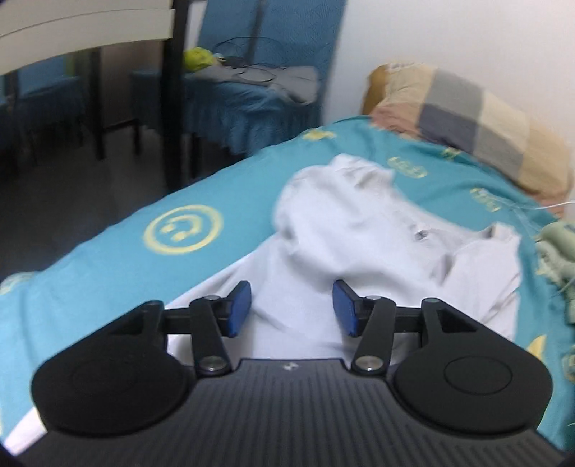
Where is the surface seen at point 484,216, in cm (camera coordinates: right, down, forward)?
(33.2, -1.4, 37.9)

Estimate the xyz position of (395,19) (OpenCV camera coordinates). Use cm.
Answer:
(38.8, -77.7, 73.9)

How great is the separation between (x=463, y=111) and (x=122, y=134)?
68.15 inches

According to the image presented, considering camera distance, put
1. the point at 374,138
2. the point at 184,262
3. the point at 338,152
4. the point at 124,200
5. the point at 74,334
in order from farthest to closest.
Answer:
the point at 124,200, the point at 374,138, the point at 338,152, the point at 184,262, the point at 74,334

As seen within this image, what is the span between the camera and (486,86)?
2.203 feet

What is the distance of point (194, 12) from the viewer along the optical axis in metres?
1.077

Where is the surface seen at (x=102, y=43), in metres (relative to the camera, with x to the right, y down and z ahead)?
(-0.372, -0.352, 0.329)

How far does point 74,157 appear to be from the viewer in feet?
3.640

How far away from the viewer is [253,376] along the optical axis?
0.177ft

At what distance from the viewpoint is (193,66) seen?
2.763ft

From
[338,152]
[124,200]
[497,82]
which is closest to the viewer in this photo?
[338,152]

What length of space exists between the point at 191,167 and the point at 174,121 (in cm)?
45.2

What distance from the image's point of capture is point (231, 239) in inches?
9.75

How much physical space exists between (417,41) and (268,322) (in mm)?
1056

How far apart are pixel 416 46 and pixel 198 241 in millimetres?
1007

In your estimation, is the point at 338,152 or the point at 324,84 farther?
the point at 324,84

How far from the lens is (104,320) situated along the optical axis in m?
0.153

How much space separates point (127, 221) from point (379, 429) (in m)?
0.311

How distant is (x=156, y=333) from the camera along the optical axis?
66 millimetres

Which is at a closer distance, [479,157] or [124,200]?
[479,157]

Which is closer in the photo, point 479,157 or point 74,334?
point 74,334

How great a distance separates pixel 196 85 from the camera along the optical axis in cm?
77.9
